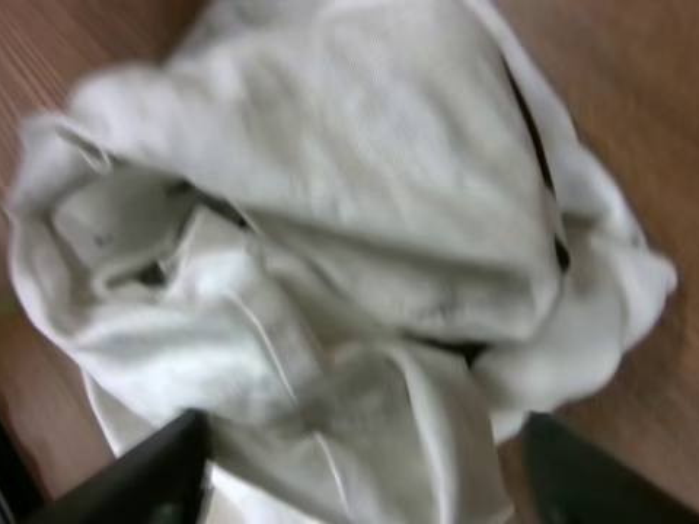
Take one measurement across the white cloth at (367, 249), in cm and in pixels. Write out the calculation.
Physical span ≈ 17.1 cm
Endpoints: (103, 430), (565, 115)
Span in the image = √((565 - 103)² + (430 - 115)²) = 559 px
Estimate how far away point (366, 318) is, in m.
0.12
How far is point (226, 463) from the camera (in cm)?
11.0
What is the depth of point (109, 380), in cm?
11.9
